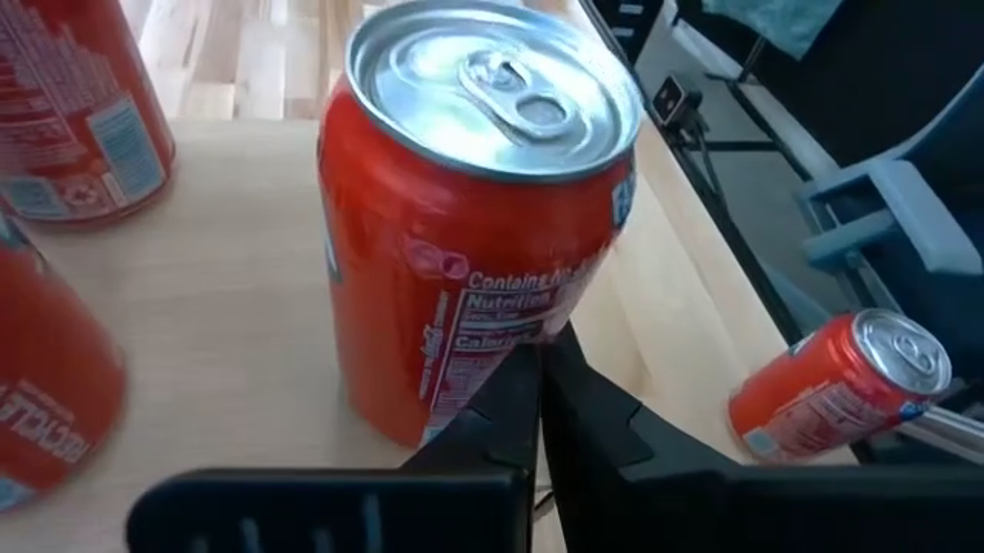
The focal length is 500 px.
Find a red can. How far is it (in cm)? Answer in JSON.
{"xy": [855, 381], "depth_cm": 27.4}
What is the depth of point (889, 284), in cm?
103.5
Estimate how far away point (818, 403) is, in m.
0.296
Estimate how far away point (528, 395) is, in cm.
7.8
